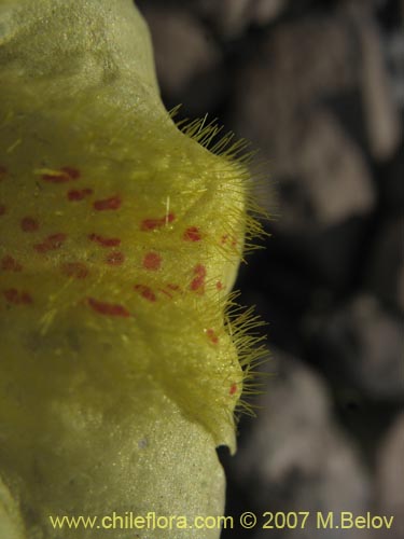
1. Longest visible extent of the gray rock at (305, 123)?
about 2.0 cm
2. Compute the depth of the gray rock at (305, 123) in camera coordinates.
about 10.8 cm
